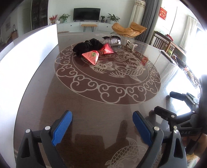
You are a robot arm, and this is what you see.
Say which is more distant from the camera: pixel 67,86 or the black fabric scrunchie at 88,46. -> The black fabric scrunchie at 88,46
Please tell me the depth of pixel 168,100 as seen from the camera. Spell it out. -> One hundred sixty-seven millimetres
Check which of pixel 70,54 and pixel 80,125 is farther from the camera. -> Pixel 70,54
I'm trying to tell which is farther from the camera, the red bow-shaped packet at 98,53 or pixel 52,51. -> Pixel 52,51
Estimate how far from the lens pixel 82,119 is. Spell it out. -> One hundred seventeen millimetres
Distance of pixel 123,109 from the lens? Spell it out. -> One hundred thirty-six millimetres
